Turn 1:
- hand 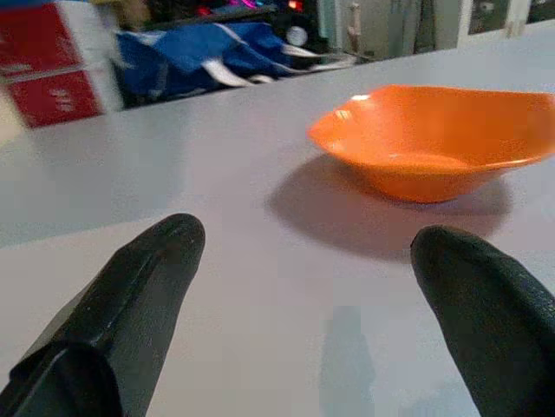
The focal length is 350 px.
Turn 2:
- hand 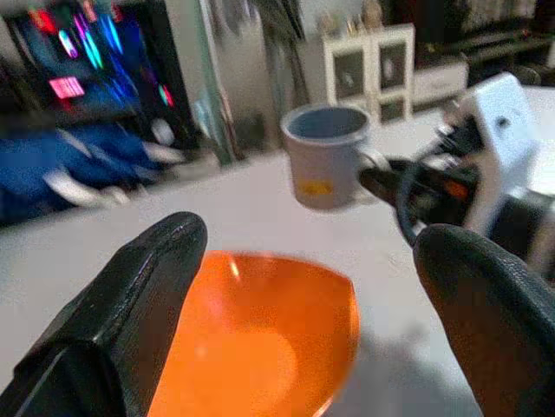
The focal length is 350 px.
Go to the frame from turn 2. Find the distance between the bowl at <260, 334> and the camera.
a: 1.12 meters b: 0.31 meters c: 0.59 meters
b
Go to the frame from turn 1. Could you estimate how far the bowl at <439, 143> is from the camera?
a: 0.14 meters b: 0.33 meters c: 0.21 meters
b
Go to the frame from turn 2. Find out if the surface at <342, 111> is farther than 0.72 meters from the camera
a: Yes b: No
b
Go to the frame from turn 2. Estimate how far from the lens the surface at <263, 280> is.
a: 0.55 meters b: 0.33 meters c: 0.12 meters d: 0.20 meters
b
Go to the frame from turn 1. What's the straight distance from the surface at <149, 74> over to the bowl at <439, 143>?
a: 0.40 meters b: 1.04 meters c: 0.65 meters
c
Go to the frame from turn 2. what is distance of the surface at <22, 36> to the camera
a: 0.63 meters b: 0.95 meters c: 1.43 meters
b
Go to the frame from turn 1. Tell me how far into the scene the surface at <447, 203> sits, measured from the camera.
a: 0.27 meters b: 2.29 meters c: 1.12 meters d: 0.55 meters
a
